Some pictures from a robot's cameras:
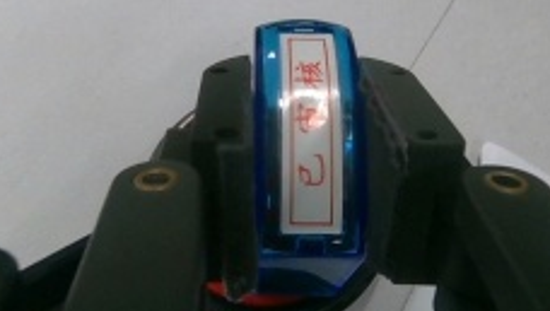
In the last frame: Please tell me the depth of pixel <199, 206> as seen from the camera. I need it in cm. 7.5 cm.
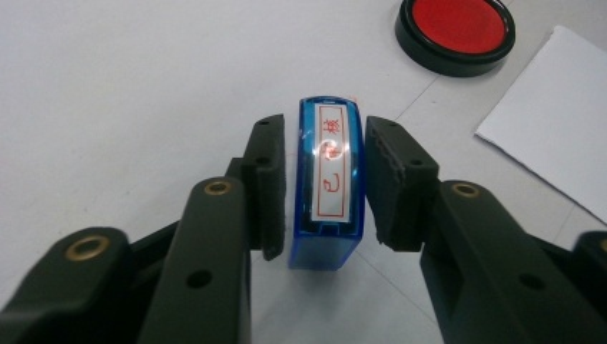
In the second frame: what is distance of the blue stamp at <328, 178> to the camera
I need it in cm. 9.5 cm.
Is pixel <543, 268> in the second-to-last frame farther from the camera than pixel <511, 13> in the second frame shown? No.
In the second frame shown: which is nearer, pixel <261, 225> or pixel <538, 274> Pixel <538, 274>.
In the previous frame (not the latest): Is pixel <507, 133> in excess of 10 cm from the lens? Yes.
